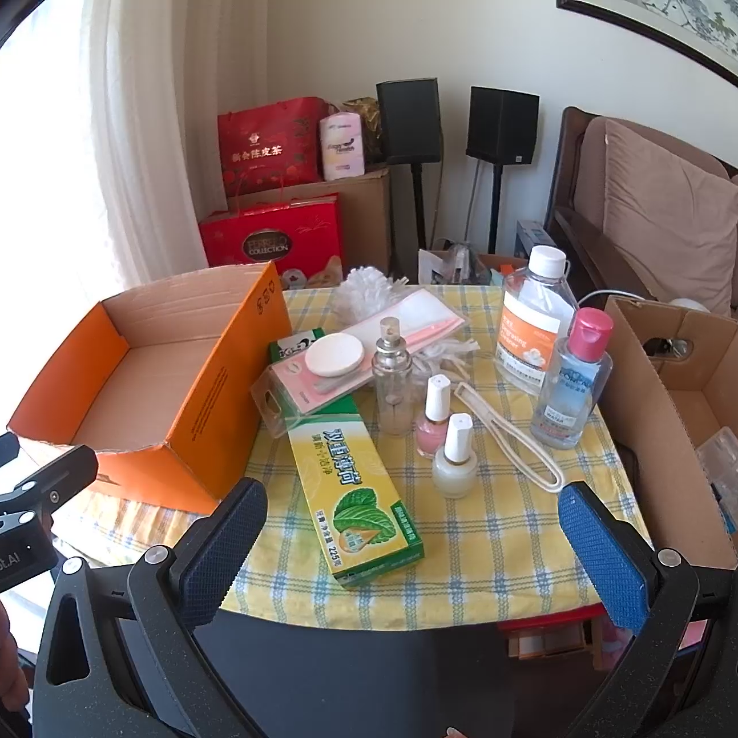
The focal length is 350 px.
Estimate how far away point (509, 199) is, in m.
1.022
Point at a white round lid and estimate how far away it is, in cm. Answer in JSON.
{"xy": [337, 354], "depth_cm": 27.6}
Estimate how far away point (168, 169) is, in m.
0.421
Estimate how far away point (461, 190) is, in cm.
98.4
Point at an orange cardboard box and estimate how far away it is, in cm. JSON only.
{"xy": [153, 374], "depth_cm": 35.1}
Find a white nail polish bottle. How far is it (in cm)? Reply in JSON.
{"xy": [455, 464], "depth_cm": 22.5}
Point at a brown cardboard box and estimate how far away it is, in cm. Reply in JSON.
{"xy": [661, 408], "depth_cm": 24.3}
